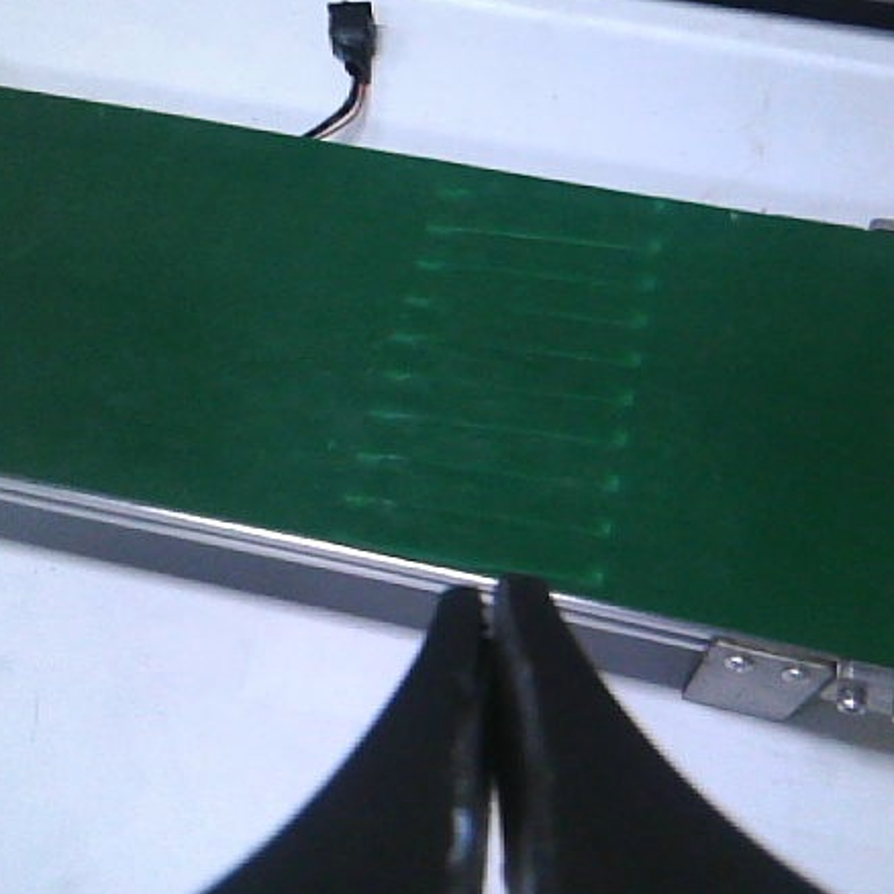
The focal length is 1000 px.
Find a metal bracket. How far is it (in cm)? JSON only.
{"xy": [764, 684], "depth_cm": 29.8}
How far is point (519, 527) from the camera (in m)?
0.293
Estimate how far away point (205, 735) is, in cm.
33.6
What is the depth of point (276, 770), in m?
0.330
